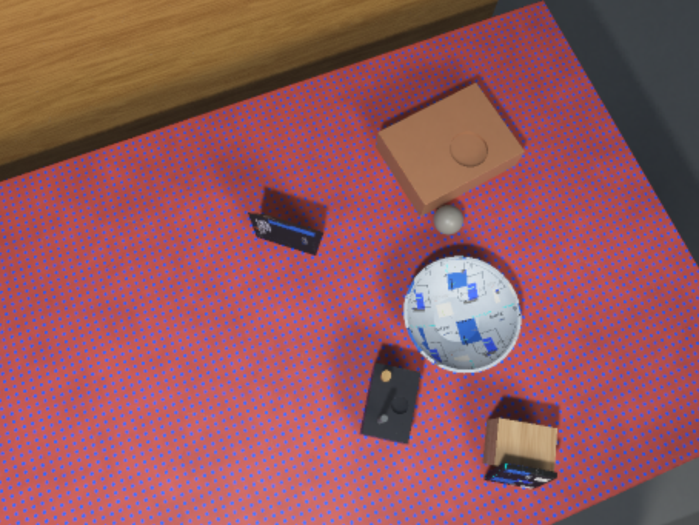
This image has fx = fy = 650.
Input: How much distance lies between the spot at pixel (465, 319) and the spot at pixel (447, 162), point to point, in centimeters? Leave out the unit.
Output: 20.7
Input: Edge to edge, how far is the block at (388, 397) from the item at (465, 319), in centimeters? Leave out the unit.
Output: 1.9
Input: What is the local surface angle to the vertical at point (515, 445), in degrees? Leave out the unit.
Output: 90
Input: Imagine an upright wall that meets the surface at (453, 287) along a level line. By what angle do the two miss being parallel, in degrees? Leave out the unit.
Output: 50
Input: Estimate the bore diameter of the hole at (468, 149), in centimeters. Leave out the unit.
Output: 5.2
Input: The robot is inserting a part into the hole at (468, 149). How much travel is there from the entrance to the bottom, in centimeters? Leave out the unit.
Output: 0.7
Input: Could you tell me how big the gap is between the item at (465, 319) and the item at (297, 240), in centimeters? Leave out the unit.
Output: 12.9
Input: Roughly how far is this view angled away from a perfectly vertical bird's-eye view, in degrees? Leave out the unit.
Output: 15
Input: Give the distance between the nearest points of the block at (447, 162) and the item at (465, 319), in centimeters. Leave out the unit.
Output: 7.5
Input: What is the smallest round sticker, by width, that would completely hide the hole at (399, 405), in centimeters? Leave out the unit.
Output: 2.0
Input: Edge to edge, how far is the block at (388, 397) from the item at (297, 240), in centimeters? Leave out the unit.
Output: 16.4
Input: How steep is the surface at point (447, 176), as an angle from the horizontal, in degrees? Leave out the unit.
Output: 0
